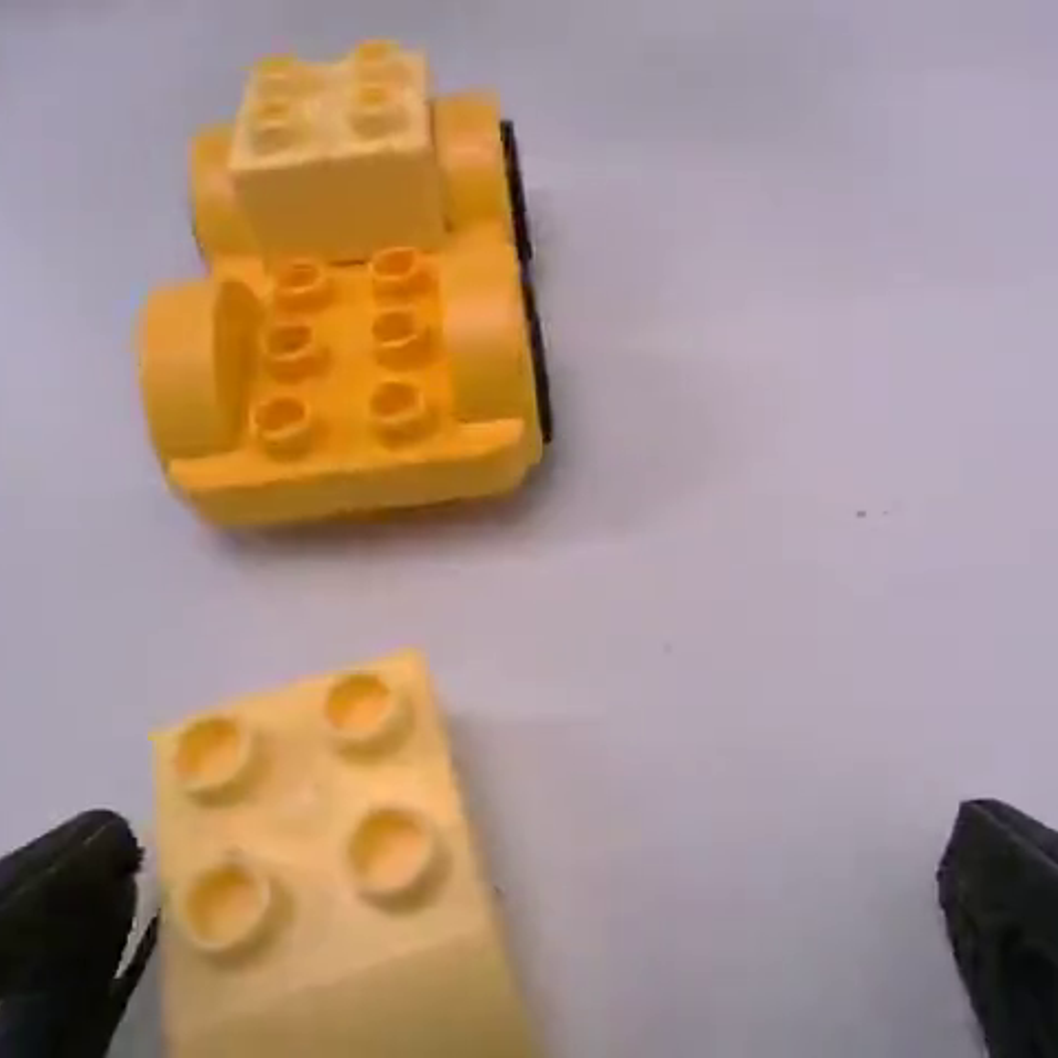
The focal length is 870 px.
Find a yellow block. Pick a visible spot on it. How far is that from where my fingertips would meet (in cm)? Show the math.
Where the fingertips would meet: pixel (544, 856), depth ≈ 9.5 cm
Yellow block: pixel (331, 931), depth ≈ 8.3 cm
Forward = object depth − fingertip depth = 8.3 − 9.5 = -1.2 cm
Right of the fingertips ≈ -2.1 cm
Down from the fingertips ≈ 0.3 cm
Total distance = √(forward² + right² + down²) = √((-1.2)² + (-2.1)² + 0.3²) = 2.4 cm
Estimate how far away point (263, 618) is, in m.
0.13
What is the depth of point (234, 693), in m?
0.12
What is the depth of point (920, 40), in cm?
22.2
